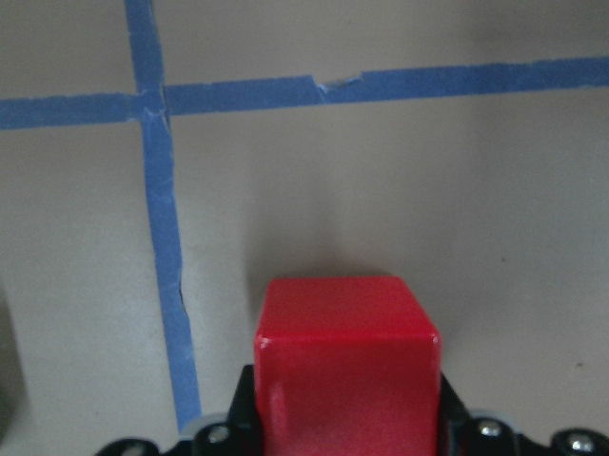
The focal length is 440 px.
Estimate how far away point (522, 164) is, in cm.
15.5
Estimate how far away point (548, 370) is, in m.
0.171
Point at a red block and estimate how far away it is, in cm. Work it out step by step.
Pixel: (347, 347)
Edges: (254, 366), (439, 366)
Apparent size = 439 − 254 = 185 px
Physical size ≈ 4.9 cm
Distance = focal length × physical size ÷ apparent size = 440 × 4.9 ÷ 185 = 11.7 cm
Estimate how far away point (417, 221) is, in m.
0.159
